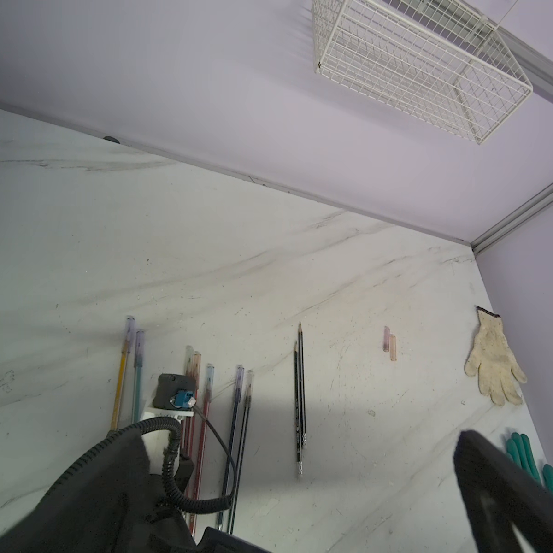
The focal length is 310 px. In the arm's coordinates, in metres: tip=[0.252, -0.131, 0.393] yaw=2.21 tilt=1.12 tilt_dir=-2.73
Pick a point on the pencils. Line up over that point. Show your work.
Pencils: pixel (206, 407)
Where the gripper would land: (177, 488)
Gap right in the image ≈ 0.018 m
Gap up in the image ≈ 0.088 m
Image right, in the arm's axes = (cos(yaw), sin(yaw)) = (cos(2.21), sin(2.21)) = (-0.597, 0.803)
Image up, in the arm's axes = (-sin(yaw), cos(yaw)) = (-0.803, -0.597)
Move = gap right × image right + gap up × image up = 0.018 × (-0.597, 0.803) + 0.088 × (-0.803, -0.597) = (-0.081, -0.038) m
Goal = tip + move = (0.252, -0.131) + (-0.081, -0.038) = (0.171, -0.169) m
Length of the move = √((-0.081)² + (-0.038)²) = 0.089 m
Lined up already (within 0.02 m)? 0.089 ≥ 0.02, so no
